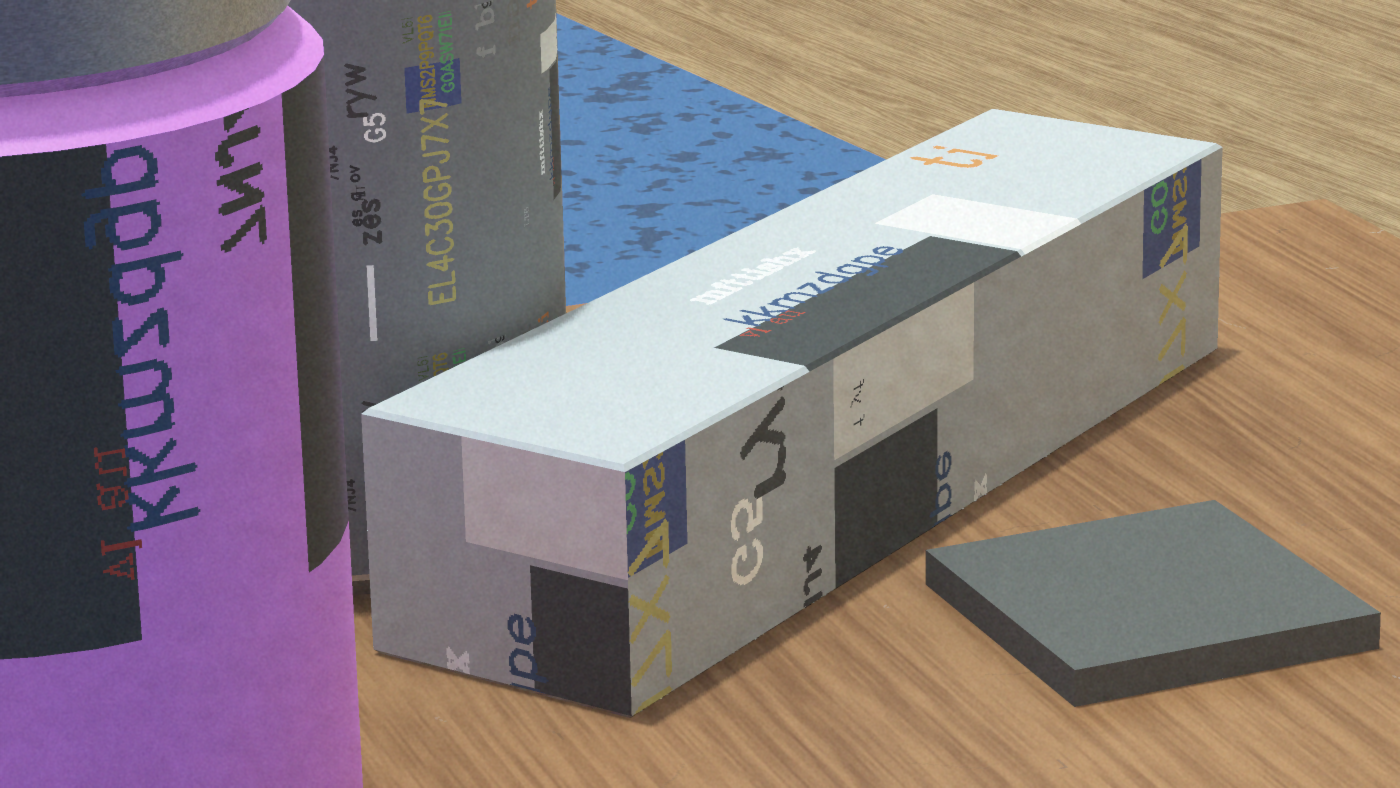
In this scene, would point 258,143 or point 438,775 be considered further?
point 438,775

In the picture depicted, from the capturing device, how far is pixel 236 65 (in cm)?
45.1

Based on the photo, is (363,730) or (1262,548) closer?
(363,730)

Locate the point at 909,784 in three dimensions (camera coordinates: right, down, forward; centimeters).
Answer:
(2.9, 5.4, 56.3)

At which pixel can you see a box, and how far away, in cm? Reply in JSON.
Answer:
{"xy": [783, 406], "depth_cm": 60.5}

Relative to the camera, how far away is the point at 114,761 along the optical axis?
0.458 m

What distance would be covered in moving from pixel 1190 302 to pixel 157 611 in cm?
30.5

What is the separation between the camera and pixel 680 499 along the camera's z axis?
58.5 centimetres

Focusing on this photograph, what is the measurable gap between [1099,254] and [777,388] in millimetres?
102

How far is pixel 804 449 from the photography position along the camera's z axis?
613 mm

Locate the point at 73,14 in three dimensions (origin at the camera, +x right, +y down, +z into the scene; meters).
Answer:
(-0.067, -0.041, 0.433)

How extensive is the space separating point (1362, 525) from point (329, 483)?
0.231m

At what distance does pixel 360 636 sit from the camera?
24.26 inches

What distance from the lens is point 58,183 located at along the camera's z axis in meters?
0.434

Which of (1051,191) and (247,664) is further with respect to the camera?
(1051,191)

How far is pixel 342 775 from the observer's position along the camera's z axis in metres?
0.488

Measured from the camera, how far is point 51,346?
44.0 cm

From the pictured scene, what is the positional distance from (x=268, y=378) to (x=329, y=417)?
17mm
